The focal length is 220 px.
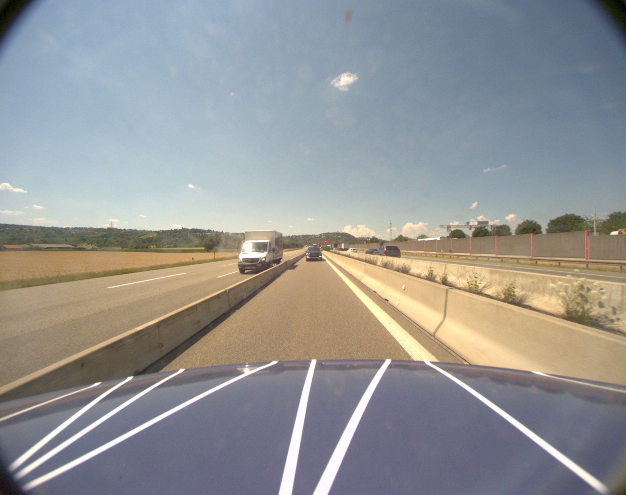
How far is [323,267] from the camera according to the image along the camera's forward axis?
18.2 metres

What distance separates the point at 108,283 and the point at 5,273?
103 feet

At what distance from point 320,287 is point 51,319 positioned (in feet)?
26.4

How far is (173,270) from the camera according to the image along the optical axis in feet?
64.9

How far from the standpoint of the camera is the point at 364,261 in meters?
21.3

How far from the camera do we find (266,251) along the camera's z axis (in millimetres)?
15995

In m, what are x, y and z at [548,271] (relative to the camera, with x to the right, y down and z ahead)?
(17.38, 1.61, 16.29)

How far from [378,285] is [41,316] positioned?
9975mm

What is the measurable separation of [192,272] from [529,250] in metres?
42.3

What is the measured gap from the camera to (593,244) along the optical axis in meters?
23.8

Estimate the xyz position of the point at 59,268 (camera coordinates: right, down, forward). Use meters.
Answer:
(-41.02, 2.96, 35.34)

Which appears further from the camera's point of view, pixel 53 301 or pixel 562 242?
pixel 562 242

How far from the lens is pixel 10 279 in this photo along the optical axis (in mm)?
22086

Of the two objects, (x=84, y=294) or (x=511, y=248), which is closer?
(x=84, y=294)

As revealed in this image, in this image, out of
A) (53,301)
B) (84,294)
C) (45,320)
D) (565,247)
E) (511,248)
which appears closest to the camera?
(45,320)

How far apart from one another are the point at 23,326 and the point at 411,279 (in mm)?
12836

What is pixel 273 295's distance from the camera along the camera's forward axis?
26.3ft

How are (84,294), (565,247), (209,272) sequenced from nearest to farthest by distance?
(84,294) < (209,272) < (565,247)

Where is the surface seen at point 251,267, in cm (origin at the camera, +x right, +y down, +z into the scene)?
(-409, 114, 1426)

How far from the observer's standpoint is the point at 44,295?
30.9ft

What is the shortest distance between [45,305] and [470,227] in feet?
209

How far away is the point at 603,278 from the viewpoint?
12757mm

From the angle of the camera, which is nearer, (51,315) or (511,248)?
(51,315)
